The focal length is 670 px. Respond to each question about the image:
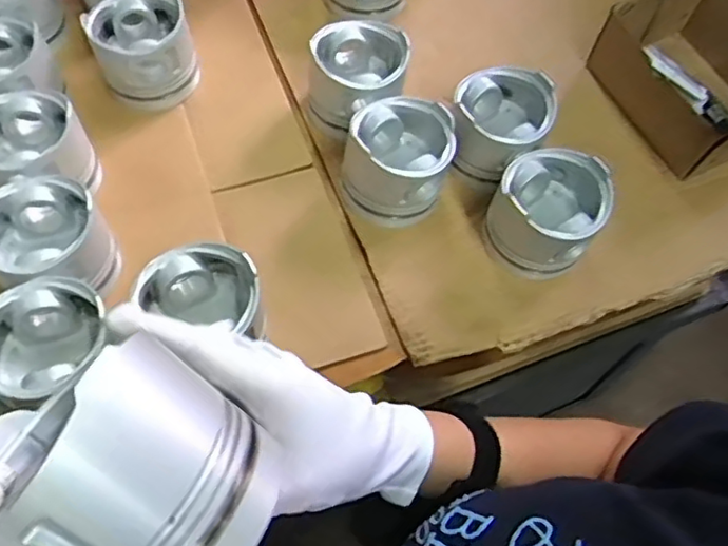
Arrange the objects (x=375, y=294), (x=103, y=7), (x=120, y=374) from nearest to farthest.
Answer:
1. (x=120, y=374)
2. (x=375, y=294)
3. (x=103, y=7)

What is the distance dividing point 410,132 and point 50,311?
38.0 cm

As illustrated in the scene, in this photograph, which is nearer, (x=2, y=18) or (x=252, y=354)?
(x=252, y=354)

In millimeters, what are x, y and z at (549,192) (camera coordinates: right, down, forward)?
(188, -82, 677)

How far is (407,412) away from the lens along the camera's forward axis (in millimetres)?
380

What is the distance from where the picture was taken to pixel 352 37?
2.375 ft

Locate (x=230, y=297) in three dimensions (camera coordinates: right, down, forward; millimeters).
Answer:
(-120, 22, 597)

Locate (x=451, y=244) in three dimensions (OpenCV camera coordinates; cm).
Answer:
(8.9, -3.0, 68.3)

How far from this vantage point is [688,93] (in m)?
0.731

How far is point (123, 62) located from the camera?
2.293 ft

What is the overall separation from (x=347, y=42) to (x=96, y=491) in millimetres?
599

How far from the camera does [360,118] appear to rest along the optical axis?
2.133 ft

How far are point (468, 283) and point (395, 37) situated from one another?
270 millimetres

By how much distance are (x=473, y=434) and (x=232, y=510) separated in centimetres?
16.6

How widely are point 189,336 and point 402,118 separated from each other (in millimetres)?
417

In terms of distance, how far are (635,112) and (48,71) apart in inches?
24.81

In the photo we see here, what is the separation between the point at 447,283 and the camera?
0.664 metres

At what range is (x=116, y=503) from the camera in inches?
10.10

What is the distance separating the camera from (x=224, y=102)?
74.0 cm

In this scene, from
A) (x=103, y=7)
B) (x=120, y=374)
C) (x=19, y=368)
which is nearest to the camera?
(x=120, y=374)

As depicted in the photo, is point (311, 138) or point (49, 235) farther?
point (311, 138)

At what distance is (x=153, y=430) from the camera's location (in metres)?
0.273

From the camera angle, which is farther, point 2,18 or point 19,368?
point 2,18
